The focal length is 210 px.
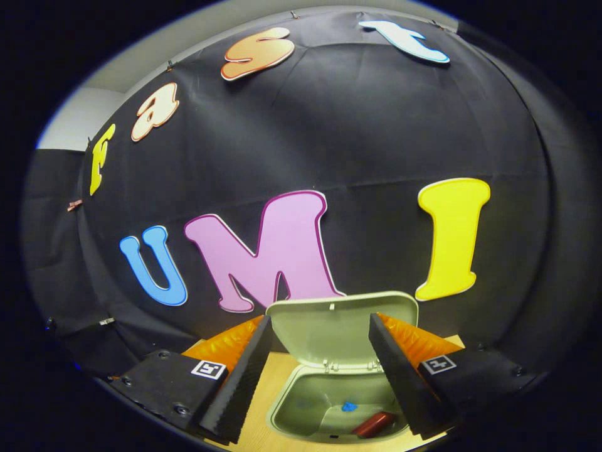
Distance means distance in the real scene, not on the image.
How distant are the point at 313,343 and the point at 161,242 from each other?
19.47 inches

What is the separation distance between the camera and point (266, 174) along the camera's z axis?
365 millimetres

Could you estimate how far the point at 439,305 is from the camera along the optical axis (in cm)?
35.5

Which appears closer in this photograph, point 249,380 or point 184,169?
point 249,380

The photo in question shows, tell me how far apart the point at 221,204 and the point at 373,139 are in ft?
1.08

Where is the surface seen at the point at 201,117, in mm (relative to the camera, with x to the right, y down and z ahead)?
(-240, -291, 368)

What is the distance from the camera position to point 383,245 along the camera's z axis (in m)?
0.34

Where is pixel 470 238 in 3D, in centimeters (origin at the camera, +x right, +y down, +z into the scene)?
(32.9, 2.4, 29.1)

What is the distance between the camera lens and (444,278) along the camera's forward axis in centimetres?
32.9

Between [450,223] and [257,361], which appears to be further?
[450,223]

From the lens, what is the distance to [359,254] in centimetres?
36.2

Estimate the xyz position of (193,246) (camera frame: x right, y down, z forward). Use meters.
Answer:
(-0.269, 0.055, 0.450)

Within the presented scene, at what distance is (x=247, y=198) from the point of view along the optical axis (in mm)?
384

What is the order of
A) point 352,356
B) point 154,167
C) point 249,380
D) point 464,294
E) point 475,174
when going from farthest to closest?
1. point 154,167
2. point 464,294
3. point 475,174
4. point 352,356
5. point 249,380

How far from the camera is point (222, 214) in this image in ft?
1.33

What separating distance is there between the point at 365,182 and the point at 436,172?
5.26 inches

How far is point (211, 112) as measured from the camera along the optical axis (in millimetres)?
361

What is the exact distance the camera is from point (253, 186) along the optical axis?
1.233 ft

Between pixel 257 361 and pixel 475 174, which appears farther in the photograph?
pixel 475 174

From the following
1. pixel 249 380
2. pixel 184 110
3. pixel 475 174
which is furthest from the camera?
pixel 184 110

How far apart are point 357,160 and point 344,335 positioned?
305 millimetres

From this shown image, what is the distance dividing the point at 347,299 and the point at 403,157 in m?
0.28

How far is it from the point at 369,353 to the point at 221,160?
0.47 meters
